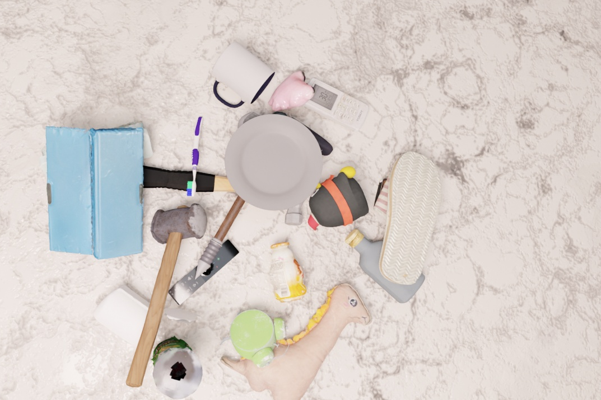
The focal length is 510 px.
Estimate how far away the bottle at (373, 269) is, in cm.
99.0
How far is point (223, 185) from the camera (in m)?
0.966
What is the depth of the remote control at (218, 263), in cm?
96.2
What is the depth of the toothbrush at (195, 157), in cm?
96.9
